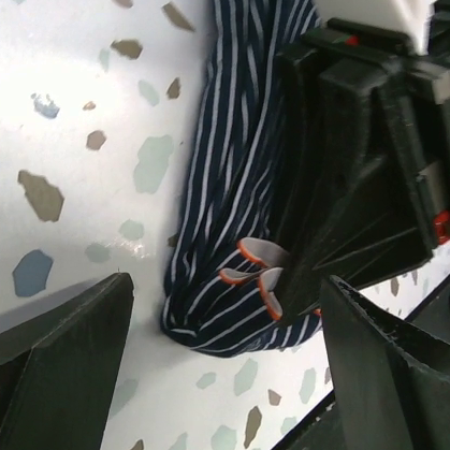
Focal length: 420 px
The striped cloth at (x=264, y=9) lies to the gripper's right.
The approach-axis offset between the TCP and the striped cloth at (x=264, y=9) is 12.8 centimetres.
